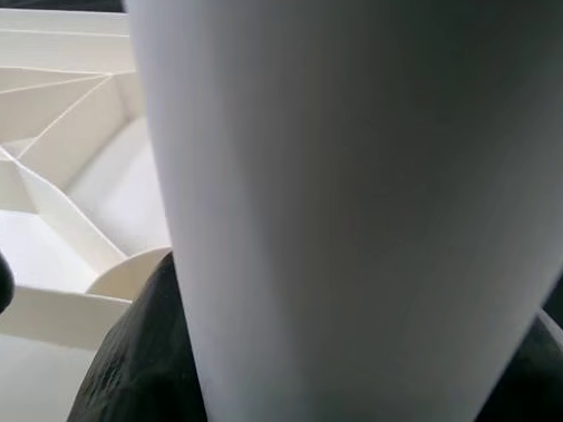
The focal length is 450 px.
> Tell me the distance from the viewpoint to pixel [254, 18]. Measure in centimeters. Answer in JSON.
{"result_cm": 3.7}
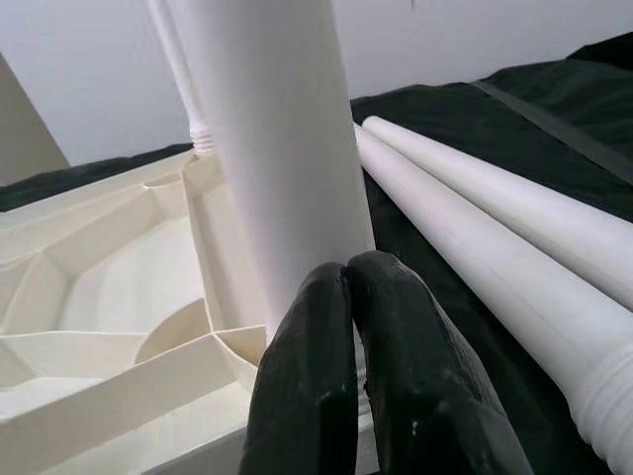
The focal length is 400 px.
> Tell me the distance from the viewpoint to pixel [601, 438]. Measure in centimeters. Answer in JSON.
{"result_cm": 12.6}
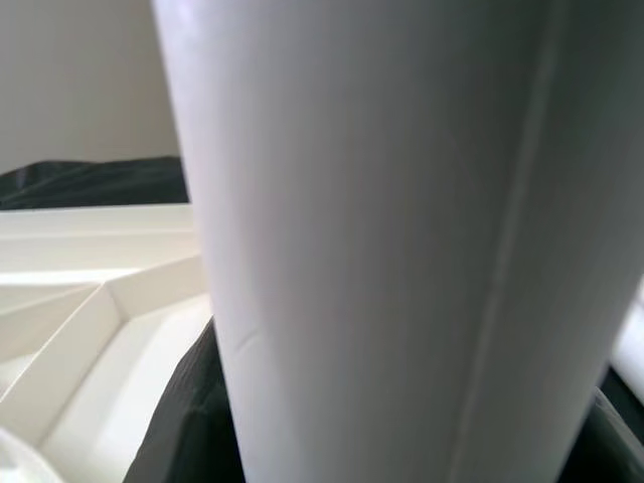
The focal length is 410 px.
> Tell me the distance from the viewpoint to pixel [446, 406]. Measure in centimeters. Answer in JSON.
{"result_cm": 5.4}
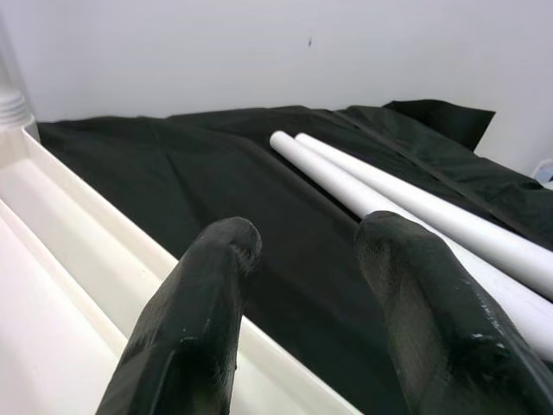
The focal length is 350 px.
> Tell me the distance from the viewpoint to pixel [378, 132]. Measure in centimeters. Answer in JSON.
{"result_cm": 52.8}
